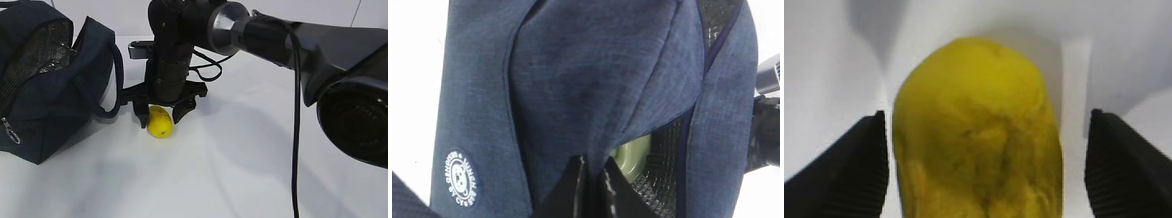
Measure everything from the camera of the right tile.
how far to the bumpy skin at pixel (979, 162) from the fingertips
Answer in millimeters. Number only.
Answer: 15
